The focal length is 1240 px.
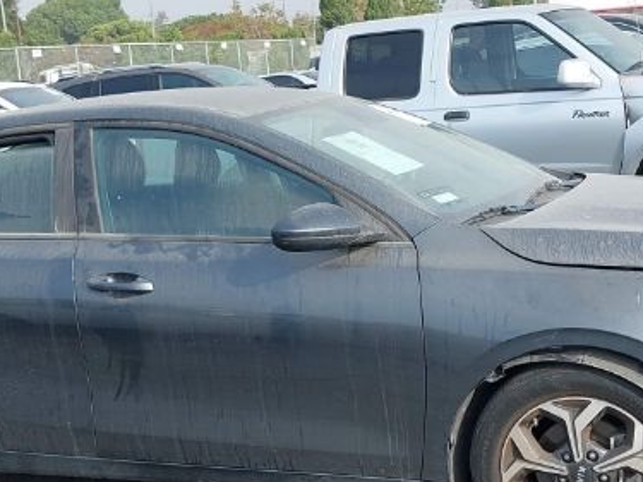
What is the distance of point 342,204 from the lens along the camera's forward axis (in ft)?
13.8

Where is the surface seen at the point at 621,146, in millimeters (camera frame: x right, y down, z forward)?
(2100, -657, 8767)

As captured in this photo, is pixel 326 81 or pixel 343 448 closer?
pixel 343 448

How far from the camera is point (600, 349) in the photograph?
12.5ft

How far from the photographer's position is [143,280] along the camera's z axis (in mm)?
4384

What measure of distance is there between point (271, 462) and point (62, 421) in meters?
0.85

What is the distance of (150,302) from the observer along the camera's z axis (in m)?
4.36

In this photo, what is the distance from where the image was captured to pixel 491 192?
466 cm

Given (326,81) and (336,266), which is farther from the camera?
(326,81)

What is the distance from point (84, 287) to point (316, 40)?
56317 mm

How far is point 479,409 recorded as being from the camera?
406cm

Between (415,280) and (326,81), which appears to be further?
(326,81)

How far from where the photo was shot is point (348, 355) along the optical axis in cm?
410

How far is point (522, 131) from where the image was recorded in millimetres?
9030

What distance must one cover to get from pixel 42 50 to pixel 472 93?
84.9 ft

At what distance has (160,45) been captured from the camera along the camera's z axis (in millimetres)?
37289

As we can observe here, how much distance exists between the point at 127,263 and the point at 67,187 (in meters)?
0.44

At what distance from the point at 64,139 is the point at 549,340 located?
6.58 feet

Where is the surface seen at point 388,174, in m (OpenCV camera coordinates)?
(0.24, -0.24, 4.41)

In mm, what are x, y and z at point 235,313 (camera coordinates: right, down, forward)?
(-293, 247, 4231)

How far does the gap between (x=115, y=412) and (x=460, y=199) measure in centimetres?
147
